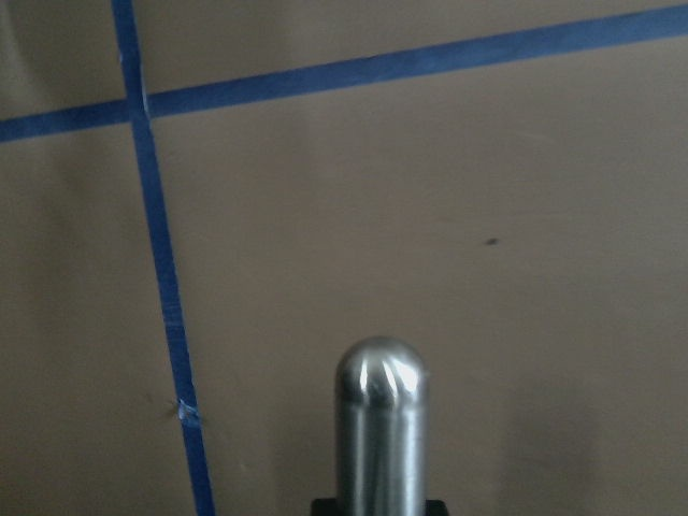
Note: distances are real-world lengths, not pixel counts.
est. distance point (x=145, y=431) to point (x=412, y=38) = 7.9in.
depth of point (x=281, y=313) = 8.0in.
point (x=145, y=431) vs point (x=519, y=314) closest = Point (x=519, y=314).
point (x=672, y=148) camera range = 6.5in.
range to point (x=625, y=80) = 6.5in.
